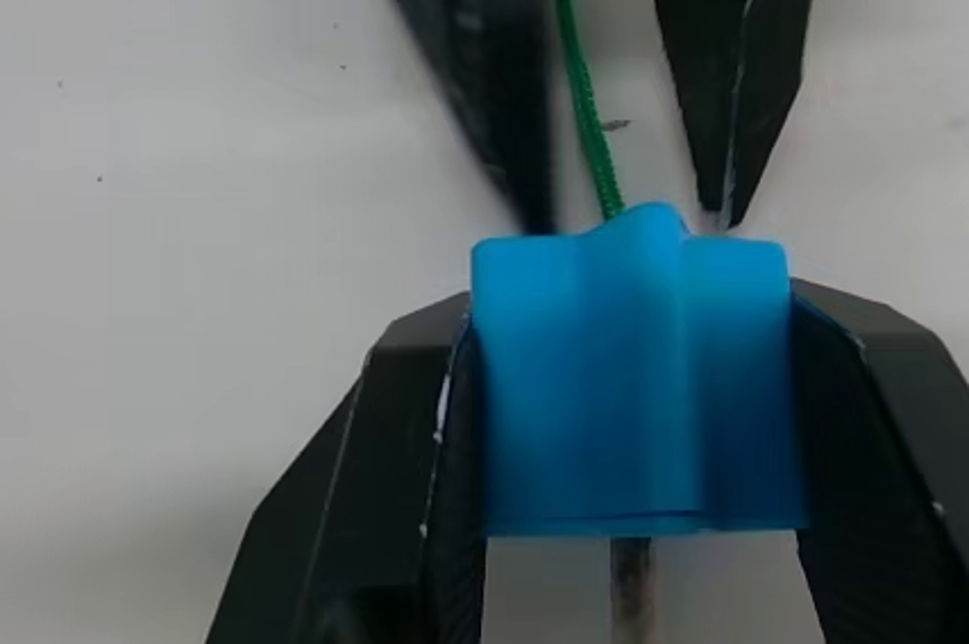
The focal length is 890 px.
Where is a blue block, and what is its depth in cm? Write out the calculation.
Position in the image: (636, 336)
Edges: (624, 213), (647, 534)
Size in the image = √((647 − 624)² + (534 − 213)²) = 322 px
Physical size ≈ 2.9 cm
Depth = focal length × physical size ÷ size in the image = 890 × 2.9 ÷ 322 = 8.0 cm
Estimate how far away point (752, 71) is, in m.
0.09
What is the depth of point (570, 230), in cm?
10.8
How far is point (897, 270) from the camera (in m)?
0.11
